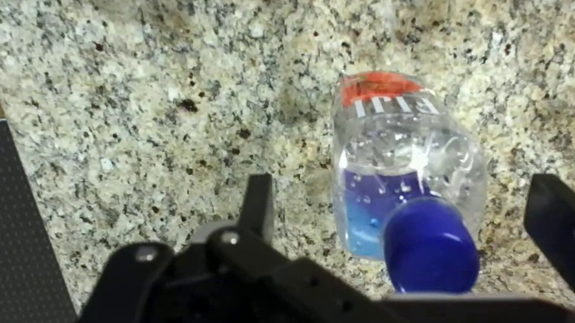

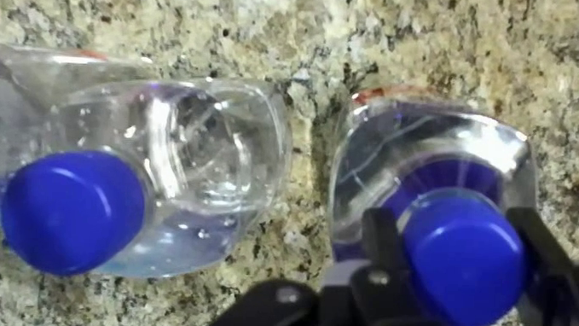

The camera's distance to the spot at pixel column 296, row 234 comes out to 33.4cm.
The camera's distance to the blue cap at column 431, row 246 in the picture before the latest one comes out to 15.0cm.
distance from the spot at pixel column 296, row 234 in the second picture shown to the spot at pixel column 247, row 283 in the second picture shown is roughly 4.0cm
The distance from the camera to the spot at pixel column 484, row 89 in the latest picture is 30.8cm.
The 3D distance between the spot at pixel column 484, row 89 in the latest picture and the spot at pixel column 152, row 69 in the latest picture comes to 17.0cm.
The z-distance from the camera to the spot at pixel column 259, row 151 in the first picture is 33.5cm.
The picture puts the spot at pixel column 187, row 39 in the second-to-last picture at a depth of 31.0cm.
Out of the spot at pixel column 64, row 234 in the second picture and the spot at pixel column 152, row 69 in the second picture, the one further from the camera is the spot at pixel column 152, row 69 in the second picture.
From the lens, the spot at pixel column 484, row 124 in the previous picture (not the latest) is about 31.5cm away.
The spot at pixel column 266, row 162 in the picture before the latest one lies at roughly 33.8cm from the camera.
